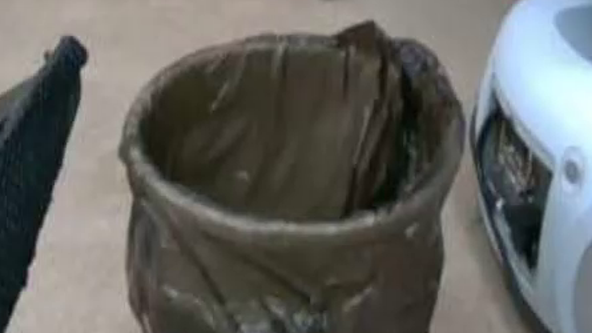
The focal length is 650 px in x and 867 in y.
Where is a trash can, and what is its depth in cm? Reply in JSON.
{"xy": [294, 160], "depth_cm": 62.1}
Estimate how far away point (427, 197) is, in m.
0.42
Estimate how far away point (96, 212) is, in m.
0.86
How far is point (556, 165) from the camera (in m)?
0.65
